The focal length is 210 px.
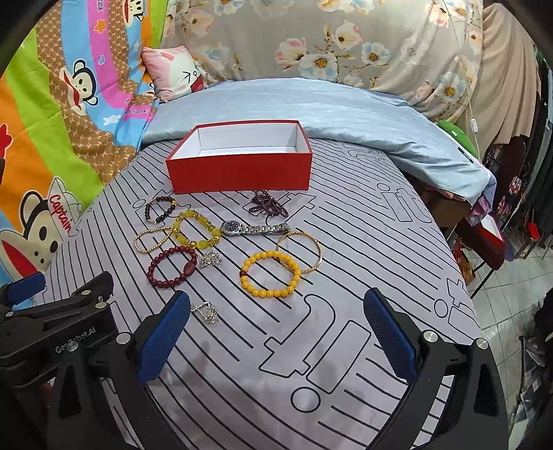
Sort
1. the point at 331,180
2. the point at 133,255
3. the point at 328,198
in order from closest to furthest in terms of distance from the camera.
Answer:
1. the point at 133,255
2. the point at 328,198
3. the point at 331,180

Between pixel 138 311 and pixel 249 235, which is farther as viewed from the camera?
pixel 249 235

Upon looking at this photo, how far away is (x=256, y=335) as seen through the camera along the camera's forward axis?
18.5 cm

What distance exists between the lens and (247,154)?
29.0 centimetres

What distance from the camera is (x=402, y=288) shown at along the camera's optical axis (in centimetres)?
21.5

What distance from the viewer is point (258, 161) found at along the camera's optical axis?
300 mm

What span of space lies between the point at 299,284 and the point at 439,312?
17.7cm

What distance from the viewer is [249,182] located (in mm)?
327

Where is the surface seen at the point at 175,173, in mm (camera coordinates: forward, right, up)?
(303, -163, 94)

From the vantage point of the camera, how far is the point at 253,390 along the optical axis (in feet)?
0.48

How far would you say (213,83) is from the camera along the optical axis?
1.02 m

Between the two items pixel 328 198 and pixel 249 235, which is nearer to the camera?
pixel 249 235

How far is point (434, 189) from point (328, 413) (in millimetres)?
626

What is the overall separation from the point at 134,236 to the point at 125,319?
0.13 metres

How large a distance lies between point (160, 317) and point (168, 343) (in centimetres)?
1.3

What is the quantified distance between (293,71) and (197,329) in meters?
1.29

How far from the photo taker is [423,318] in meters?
0.19

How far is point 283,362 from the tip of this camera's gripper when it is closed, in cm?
8.7

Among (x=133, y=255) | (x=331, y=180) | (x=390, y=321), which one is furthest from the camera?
(x=331, y=180)

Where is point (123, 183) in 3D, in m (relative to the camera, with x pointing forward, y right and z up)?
(0.364, -0.329, 0.105)

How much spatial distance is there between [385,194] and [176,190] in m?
0.36

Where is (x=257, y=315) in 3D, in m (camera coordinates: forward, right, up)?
(0.201, -0.020, -0.081)

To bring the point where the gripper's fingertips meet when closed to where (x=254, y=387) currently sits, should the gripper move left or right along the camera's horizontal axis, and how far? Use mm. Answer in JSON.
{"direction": "left", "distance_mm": 21}

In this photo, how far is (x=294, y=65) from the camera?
938mm

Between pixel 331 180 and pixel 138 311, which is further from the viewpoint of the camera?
pixel 331 180

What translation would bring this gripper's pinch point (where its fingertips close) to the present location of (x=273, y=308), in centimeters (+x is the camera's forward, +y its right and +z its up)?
(7.6, -0.5, -3.9)

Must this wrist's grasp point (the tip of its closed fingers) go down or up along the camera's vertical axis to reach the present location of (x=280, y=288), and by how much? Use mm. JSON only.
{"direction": "down", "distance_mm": 22}
